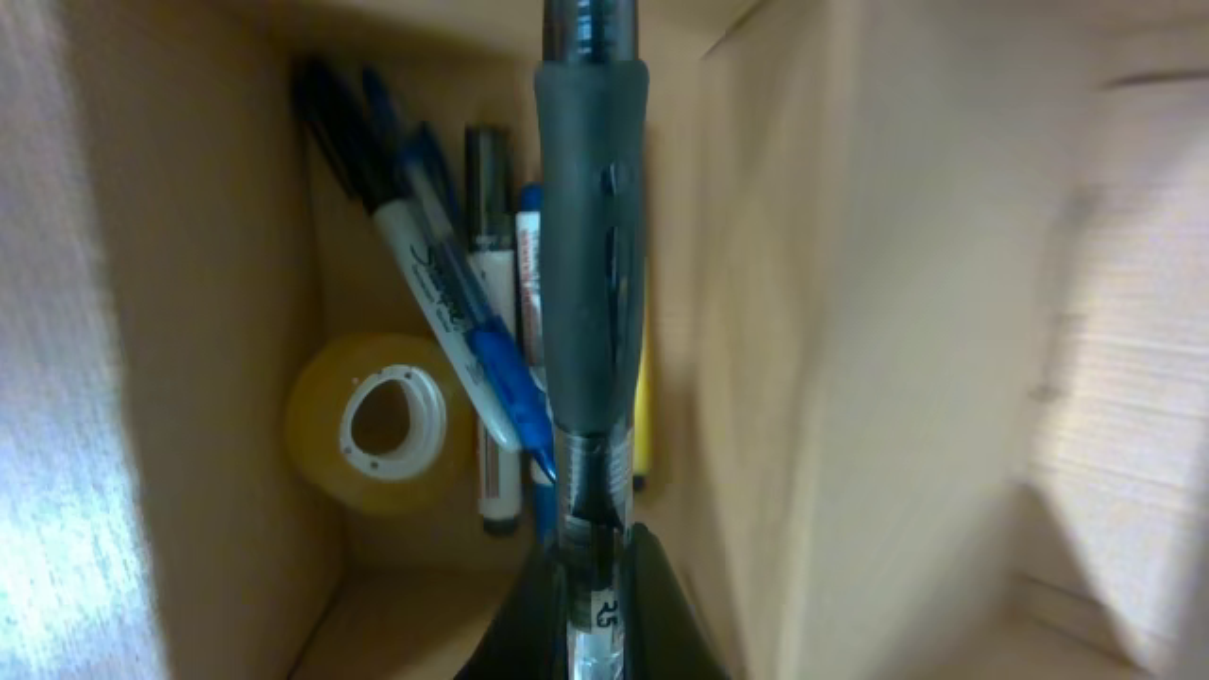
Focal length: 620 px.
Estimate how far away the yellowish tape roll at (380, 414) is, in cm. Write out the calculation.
Actual size ≈ 5.6 cm
Edge pixels: (286, 425), (473, 425)
Apparent size = 473 − 286 = 187 px
Depth = focal length × actual size ÷ apparent size = 620 × 5.6 ÷ 187 = 18.6 cm
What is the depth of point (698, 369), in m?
0.221
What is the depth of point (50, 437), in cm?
21.6
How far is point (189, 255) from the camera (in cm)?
13.4
